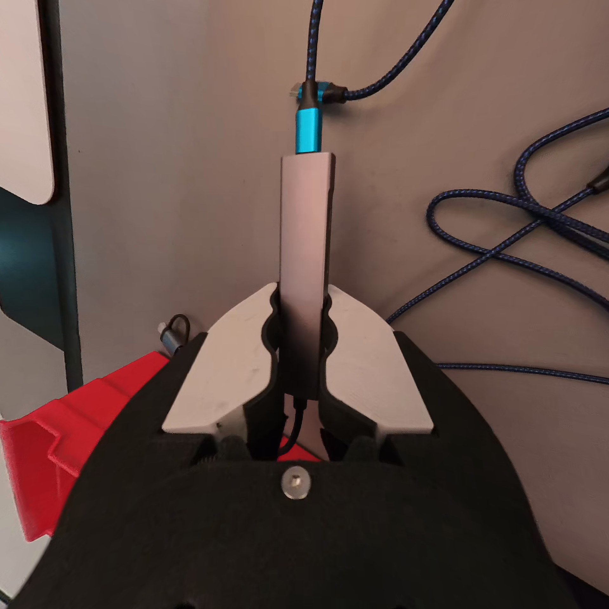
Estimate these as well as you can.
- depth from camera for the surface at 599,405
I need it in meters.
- approximately 0.143 meters
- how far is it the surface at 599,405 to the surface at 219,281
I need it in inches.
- approximately 9.6 inches
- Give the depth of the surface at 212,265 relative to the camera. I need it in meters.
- approximately 0.188 meters
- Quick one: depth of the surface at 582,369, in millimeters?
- approximately 139 millimeters
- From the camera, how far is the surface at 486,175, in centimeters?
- approximately 12.1 centimeters
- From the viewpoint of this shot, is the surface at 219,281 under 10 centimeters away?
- no
